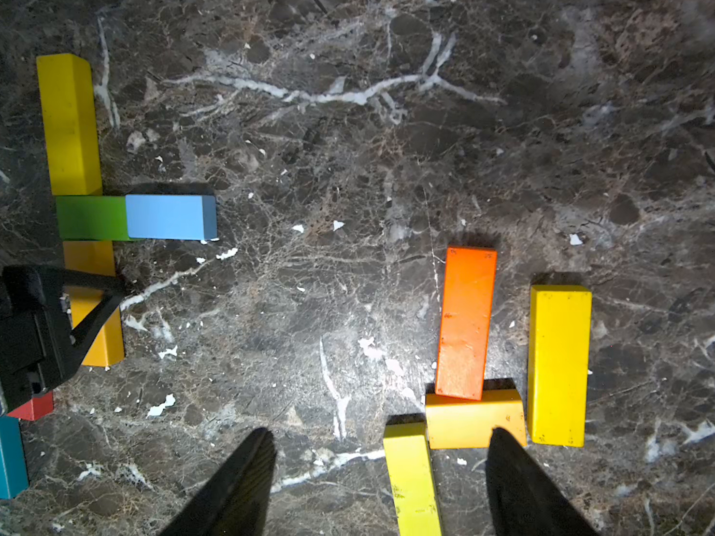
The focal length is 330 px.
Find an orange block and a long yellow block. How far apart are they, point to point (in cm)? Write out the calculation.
Orange block: pixel (464, 325), depth ≈ 20.1 cm
Long yellow block: pixel (405, 436), depth ≈ 21.7 cm
Offset in the image plane ≈ 8.0 cm
Depth offset = 21.7 − 20.1 = 1.6 cm
Distance = √(offset in the image plane² + depth offset²) = √(8.0² + 1.6²) = 8.2 cm
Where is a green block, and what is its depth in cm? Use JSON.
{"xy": [90, 217], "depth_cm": 23.5}
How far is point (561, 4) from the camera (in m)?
0.185
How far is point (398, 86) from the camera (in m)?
0.204
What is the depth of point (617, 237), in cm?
19.4
